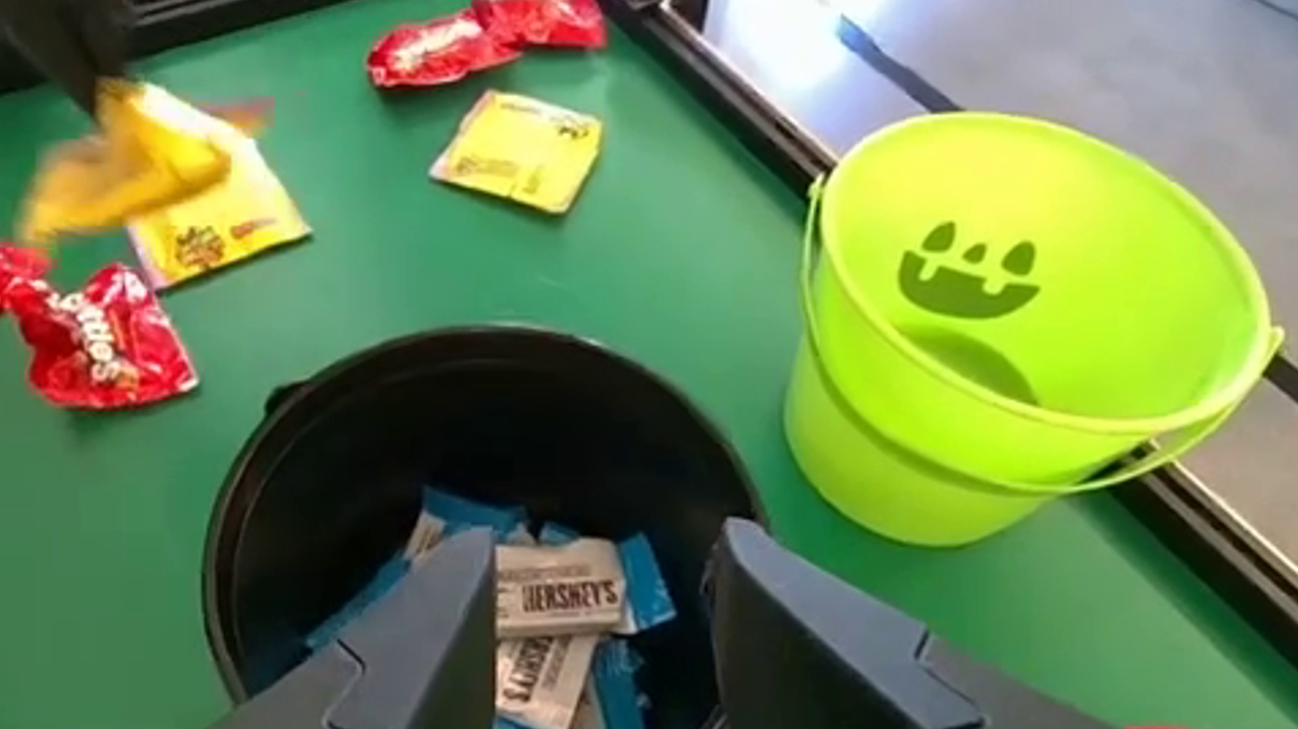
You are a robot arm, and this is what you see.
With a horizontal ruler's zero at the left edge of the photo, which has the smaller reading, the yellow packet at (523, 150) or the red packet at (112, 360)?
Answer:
the red packet
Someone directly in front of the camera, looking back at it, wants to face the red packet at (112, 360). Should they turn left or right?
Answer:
right
